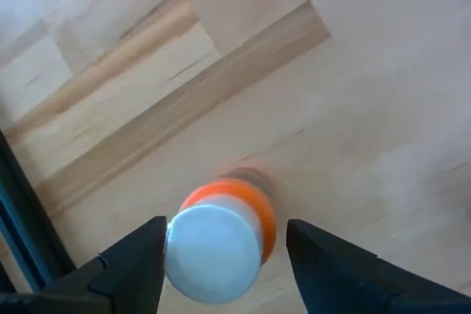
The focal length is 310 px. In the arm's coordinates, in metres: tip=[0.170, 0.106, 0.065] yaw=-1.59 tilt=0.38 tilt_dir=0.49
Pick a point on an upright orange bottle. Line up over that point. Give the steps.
Upright orange bottle: pixel (223, 243)
Spot straight below the gripper: (228, 230)
Error right in the image: about 0.002 m
Error up in the image: about 0.002 m
Image right, in the arm's axes = (cos(yaw), sin(yaw)) = (cos(-1.59), sin(-1.59)) = (-0.019, -1.000)
Image up, in the arm's axes = (-sin(yaw), cos(yaw)) = (1.000, -0.019)
Move = error right * image right + error up * image up = 0.002 * (-0.019, -1.000) + 0.002 * (1.000, -0.019) = (0.002, -0.002) m
Goal = tip + move = (0.170, 0.106) + (0.002, -0.002) = (0.172, 0.104) m
Length of the move = sqrt(0.002^2 + (-0.002)^2) = 0.003 m
Lined up before moving (within 0.02 m)? 0.003 < 0.02, so yes
